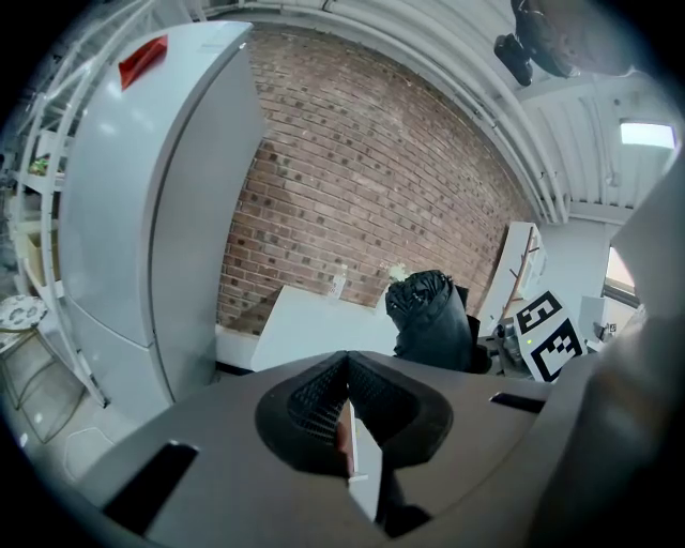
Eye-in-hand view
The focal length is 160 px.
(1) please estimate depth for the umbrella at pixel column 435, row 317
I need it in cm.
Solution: About 15.4 centimeters from the camera.
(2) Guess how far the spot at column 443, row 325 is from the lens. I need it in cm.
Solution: I'd say 15.2 centimeters.
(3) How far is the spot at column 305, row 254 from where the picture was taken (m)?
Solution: The spot at column 305, row 254 sits about 0.853 meters away.
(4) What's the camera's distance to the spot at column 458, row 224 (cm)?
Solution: The spot at column 458, row 224 sits about 104.6 centimeters away.
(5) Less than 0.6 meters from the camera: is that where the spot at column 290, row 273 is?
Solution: Nope
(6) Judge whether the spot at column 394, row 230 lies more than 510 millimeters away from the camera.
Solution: Yep
